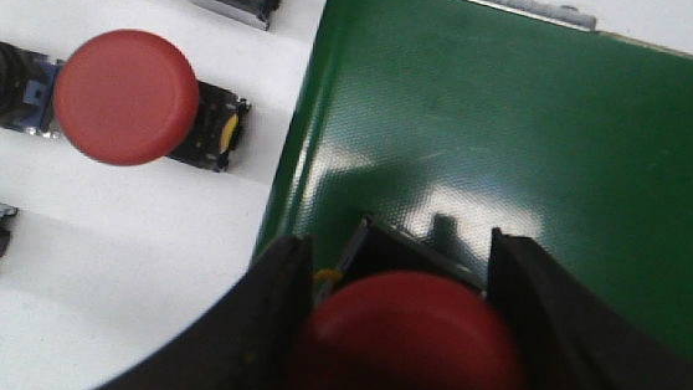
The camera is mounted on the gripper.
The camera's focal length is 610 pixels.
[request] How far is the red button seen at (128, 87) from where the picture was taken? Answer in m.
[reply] Approximately 0.167 metres.
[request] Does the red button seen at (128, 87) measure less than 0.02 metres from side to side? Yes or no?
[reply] No.
